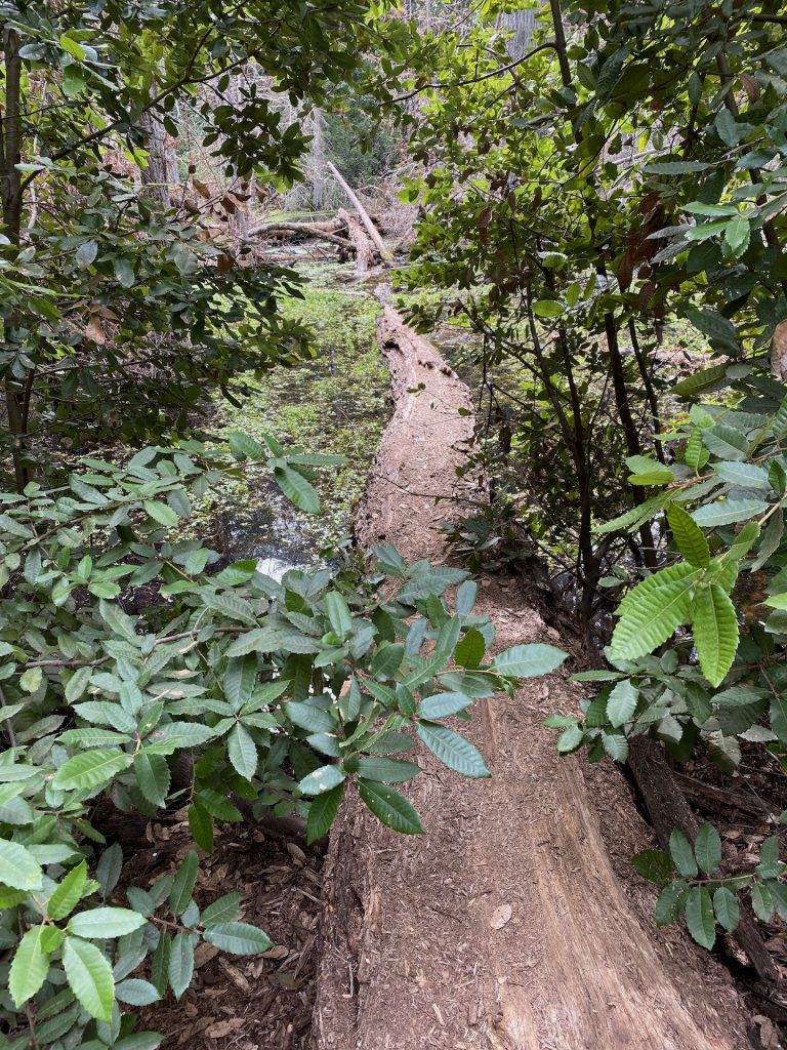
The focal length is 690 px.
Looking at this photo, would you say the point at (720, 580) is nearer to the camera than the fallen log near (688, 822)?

Yes

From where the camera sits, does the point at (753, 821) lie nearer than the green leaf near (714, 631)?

No

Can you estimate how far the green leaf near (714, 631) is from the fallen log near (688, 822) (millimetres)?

1026

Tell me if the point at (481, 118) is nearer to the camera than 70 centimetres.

No

